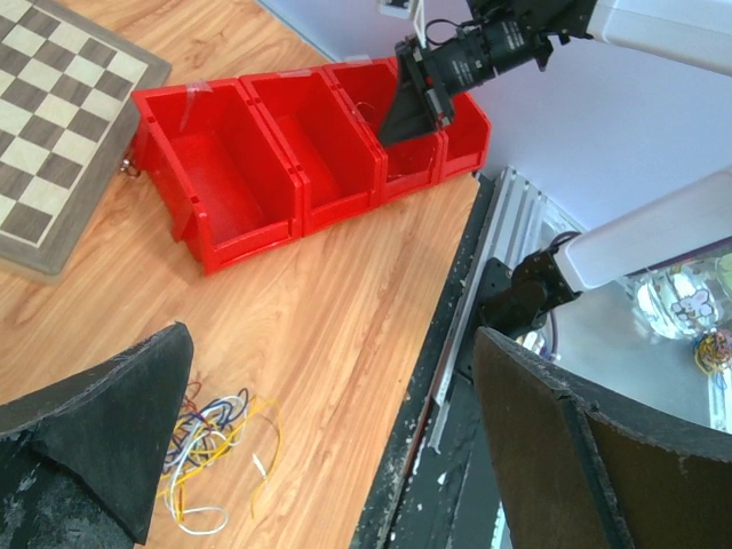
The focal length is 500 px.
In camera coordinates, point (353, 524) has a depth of forty-seven centimetres.
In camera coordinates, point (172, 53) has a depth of fifty-nine centimetres.
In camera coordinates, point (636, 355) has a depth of eighty-two centimetres.
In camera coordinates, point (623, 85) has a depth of seventy-one centimetres.
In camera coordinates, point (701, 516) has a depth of six centimetres.
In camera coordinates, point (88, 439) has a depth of eight centimetres.
